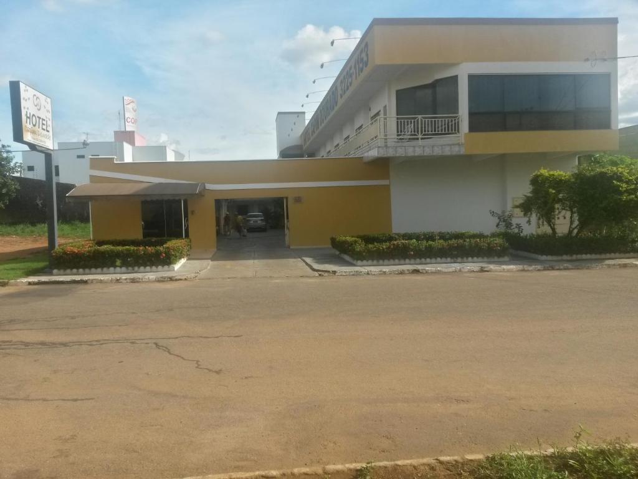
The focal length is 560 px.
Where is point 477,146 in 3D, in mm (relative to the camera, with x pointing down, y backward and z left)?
(-3106, -18516, -5288)

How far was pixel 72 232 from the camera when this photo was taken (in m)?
30.5

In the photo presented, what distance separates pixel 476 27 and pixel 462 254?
7952mm

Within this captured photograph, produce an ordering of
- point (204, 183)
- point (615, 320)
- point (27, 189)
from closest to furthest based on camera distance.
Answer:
point (615, 320) < point (204, 183) < point (27, 189)

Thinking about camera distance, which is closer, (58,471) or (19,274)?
(58,471)

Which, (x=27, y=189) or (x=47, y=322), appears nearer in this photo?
(x=47, y=322)

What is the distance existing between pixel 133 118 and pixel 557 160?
53.4m

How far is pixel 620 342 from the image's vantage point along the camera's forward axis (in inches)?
274

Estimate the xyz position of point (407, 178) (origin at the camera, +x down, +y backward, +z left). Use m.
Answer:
(-2.31, -21.16, -3.38)

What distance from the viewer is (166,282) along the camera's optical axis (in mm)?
13906

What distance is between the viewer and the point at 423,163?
21.0 metres

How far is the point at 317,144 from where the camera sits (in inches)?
1454

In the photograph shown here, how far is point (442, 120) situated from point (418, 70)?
6.45ft

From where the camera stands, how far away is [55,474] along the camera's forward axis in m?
3.85

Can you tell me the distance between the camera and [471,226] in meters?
21.1

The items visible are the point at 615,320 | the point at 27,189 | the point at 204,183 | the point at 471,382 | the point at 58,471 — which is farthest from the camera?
the point at 27,189

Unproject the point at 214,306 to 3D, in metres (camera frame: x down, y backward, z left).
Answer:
(1.23, -10.16, 1.92)

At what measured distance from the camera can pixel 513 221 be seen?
2105 cm

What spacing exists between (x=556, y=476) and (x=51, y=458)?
3512 mm

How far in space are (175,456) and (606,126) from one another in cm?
1942

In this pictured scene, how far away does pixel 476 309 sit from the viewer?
372 inches

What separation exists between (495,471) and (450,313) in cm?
558

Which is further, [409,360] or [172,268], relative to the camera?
[172,268]
